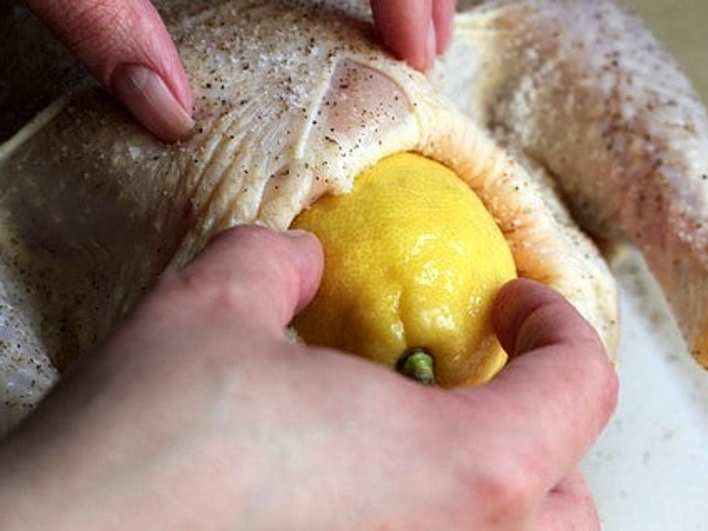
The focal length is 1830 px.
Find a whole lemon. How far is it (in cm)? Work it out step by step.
Location: (409, 273)
Edge pixels: (368, 169), (456, 384)
Span in pixels = √((456 - 368)² + (384 - 169)²) = 232 px
True span ≈ 6.2 cm
Distance = focal length · true span / span in pixels = 1830 · 6.2 / 232 = 48.9 cm
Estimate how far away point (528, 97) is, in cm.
63.9
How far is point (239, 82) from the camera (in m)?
0.53
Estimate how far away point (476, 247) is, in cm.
50.0
